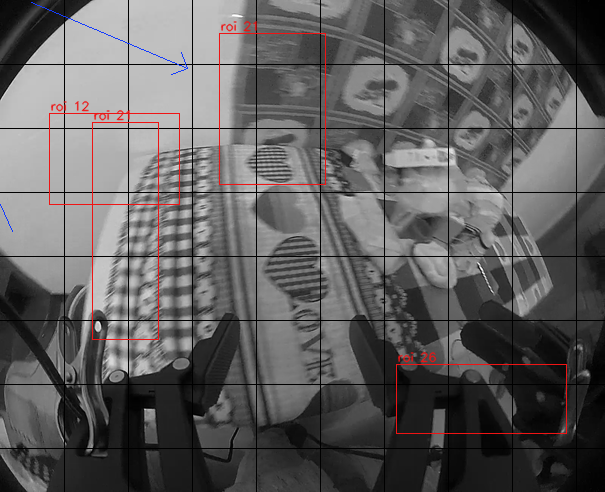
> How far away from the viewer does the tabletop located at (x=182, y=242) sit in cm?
Close to 25.1 centimetres.
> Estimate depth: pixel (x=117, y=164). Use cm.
31.7 centimetres from the camera.
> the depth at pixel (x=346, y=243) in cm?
It's roughly 29.5 centimetres from the lens.
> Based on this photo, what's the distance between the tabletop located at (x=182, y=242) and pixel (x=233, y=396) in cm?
Roughly 17.8 centimetres.
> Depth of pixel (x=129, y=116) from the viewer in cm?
About 24.9 centimetres from the camera.
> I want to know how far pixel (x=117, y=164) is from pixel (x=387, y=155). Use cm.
I'd say 50.1 centimetres.
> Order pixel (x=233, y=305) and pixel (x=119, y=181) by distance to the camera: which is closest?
Pretty sure it's pixel (x=233, y=305).
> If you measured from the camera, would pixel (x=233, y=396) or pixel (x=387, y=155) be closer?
Should be pixel (x=233, y=396).
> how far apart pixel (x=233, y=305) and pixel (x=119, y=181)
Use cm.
They're about 37.5 centimetres apart.
